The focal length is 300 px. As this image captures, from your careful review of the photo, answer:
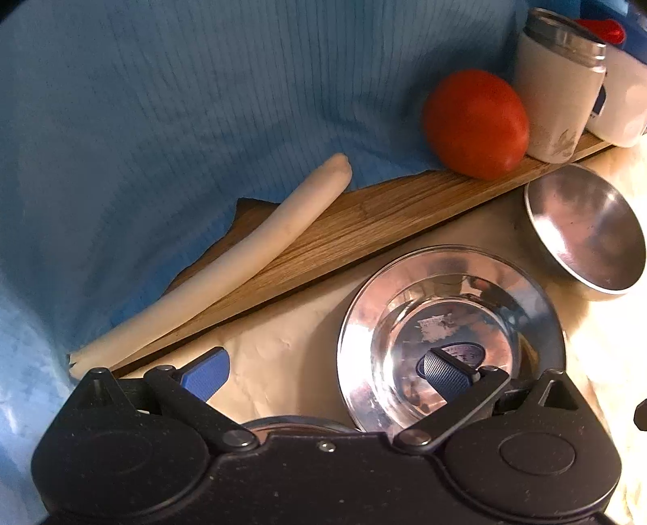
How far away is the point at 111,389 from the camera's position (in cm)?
7.1

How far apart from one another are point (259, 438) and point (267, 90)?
0.182 metres

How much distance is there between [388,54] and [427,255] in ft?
0.424

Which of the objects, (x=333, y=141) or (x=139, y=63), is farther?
(x=333, y=141)

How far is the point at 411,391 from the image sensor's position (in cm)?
17.7

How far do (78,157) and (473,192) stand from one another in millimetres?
256

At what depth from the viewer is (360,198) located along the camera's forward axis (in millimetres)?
202

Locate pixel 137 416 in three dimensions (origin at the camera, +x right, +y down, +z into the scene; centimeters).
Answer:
(-4.7, 3.4, 6.0)

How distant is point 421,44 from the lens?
13.3 centimetres

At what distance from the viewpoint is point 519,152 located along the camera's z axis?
153mm

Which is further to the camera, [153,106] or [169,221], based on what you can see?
[169,221]

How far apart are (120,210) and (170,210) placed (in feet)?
0.123

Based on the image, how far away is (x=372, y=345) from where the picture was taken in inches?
7.47

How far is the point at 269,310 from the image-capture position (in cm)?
23.9

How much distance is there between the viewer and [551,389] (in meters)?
0.075

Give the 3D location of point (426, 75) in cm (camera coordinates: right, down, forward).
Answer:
(6.5, -13.1, 15.4)

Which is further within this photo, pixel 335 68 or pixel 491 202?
pixel 491 202
